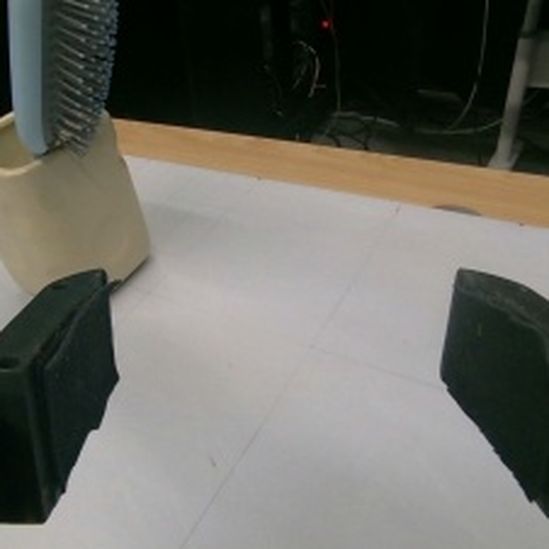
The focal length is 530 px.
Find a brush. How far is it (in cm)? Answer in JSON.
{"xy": [61, 30], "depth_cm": 23.3}
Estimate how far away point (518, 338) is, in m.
0.083
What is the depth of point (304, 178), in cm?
46.4
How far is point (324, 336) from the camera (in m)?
0.297
